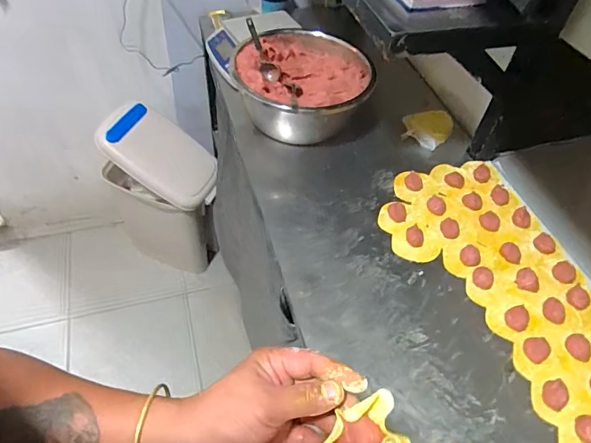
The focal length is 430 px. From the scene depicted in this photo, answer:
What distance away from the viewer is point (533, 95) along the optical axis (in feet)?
2.61

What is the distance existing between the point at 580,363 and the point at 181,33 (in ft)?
3.82

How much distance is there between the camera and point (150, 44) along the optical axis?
3.754 ft

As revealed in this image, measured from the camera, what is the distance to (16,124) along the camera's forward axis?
1.37m

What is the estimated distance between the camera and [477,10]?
66.6 cm

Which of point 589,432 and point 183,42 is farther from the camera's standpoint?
point 183,42

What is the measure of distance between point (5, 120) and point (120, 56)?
1.606ft

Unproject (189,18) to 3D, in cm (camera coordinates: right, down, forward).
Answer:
(-29.5, -56.4, 119.1)

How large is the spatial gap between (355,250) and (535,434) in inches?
13.89

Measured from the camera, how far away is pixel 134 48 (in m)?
1.17

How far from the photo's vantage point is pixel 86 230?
1641mm

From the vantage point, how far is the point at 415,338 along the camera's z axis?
2.072 feet

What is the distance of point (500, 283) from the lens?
27.45 inches

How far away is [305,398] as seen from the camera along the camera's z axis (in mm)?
326

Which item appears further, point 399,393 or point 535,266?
point 535,266

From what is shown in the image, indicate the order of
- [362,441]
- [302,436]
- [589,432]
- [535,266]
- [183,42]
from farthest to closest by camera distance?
[183,42] → [535,266] → [589,432] → [302,436] → [362,441]

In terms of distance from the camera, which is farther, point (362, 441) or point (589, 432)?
point (589, 432)

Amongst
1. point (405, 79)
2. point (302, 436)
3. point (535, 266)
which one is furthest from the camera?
point (405, 79)

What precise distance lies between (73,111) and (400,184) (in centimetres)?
106.7

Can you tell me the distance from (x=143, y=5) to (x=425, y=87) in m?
0.77

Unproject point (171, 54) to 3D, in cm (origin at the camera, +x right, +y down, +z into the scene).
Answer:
(-33.1, -44.4, 114.3)

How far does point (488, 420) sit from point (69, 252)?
154.3 centimetres

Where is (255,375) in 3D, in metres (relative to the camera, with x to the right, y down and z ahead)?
(-0.032, 0.122, 0.342)
